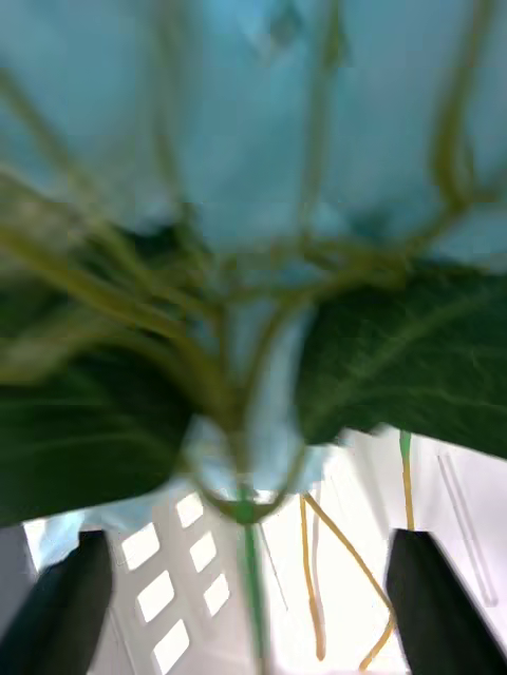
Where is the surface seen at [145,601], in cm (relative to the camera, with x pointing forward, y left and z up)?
(19.4, 5.0, -12.5)

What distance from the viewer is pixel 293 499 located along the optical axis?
23.3 cm

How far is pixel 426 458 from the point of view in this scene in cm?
20.3

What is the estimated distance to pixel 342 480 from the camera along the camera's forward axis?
0.222 metres

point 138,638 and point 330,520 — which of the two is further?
point 330,520

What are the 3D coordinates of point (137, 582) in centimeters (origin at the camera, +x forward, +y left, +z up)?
(19.4, 5.4, -11.6)

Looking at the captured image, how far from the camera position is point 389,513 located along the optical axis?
212 millimetres

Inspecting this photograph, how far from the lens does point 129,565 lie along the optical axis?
19.3 cm

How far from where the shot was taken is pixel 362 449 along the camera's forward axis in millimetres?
216

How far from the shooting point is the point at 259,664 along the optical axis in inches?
9.51

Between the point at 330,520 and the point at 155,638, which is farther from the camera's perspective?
the point at 330,520

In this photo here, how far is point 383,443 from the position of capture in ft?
0.694

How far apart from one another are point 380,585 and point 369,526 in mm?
32

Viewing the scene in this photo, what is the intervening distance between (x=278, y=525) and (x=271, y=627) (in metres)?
0.064

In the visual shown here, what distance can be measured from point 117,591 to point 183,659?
0.177 feet

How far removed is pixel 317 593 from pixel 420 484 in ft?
0.294

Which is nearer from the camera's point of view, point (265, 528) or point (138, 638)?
point (138, 638)

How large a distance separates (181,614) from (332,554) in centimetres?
8.5

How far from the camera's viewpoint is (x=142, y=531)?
204 mm

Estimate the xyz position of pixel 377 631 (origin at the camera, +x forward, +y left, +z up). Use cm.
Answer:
(21.9, -6.7, -15.7)

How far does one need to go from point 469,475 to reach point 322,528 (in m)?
0.083
